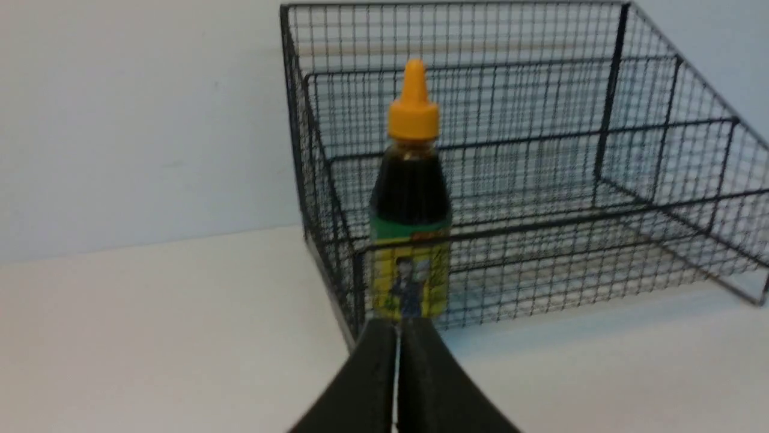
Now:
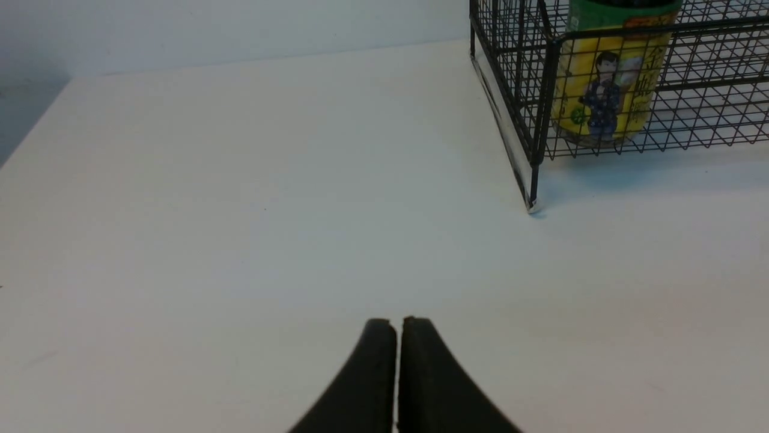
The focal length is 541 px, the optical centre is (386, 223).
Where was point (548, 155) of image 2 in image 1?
hidden
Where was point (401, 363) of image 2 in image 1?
on the gripper
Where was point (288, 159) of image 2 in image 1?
[114, 358]
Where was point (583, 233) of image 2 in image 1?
hidden
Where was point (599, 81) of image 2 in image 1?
[400, 278]
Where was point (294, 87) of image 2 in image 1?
[125, 278]
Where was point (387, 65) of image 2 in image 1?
[224, 251]
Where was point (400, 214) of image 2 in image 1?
[229, 410]
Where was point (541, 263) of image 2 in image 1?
out of view
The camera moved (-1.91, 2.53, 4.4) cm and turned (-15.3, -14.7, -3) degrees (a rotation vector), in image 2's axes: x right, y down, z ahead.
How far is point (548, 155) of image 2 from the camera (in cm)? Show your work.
In image 1: hidden, so can't triangulate
Depth ≈ 39.7 cm
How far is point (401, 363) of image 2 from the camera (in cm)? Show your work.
In image 1: it moves with the camera, so can't triangulate
Depth ≈ 10.4 cm
